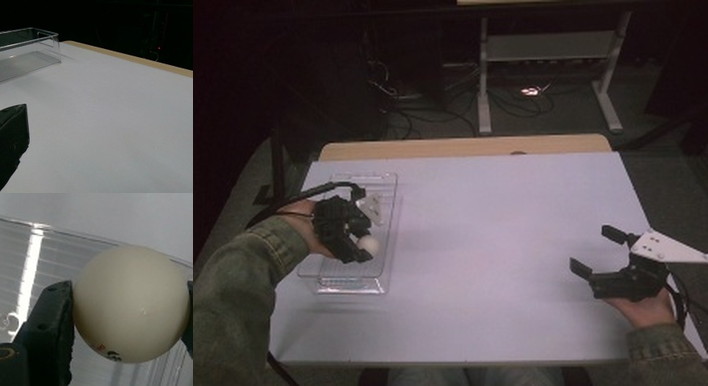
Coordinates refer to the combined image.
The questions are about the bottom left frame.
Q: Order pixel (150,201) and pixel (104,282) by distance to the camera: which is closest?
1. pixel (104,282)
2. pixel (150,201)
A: 1.
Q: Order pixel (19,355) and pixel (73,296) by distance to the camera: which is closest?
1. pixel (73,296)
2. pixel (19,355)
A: 2.
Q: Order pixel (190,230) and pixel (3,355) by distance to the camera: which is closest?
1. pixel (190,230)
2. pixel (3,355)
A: 2.
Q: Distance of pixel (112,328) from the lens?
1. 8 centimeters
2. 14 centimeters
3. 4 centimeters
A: 1.
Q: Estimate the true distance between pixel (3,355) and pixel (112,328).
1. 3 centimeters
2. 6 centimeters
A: 1.
